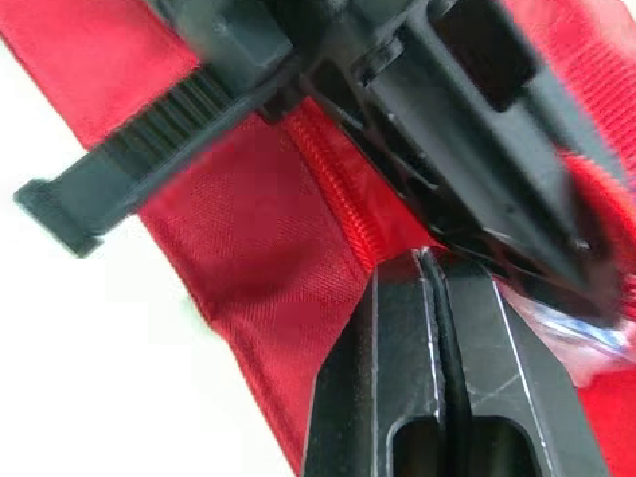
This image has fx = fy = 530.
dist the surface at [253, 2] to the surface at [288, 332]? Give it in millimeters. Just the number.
63
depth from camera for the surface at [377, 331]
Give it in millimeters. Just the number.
68
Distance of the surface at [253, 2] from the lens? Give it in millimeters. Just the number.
71
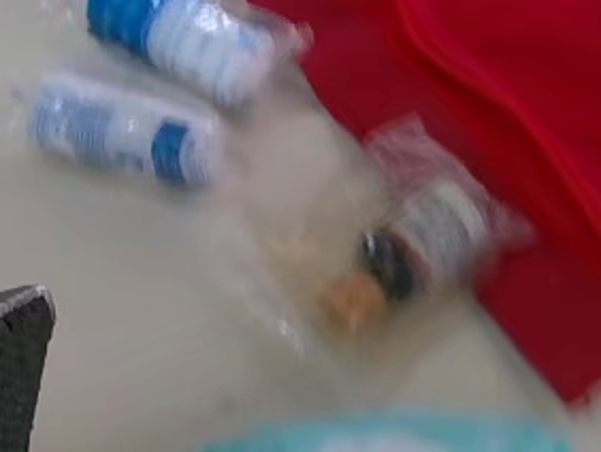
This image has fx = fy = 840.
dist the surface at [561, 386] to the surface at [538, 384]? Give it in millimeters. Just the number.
7
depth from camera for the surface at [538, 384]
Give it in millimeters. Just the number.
257
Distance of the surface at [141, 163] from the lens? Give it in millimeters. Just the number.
282
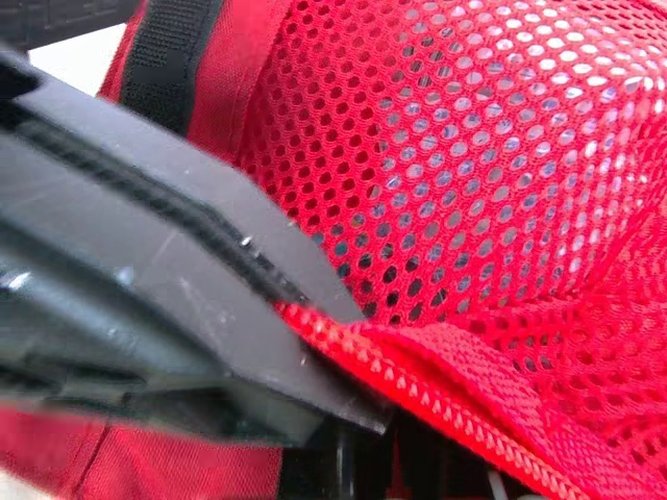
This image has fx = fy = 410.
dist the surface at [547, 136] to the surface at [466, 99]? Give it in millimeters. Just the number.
19
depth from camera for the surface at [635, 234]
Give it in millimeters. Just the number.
93
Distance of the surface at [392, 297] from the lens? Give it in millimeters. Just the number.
82
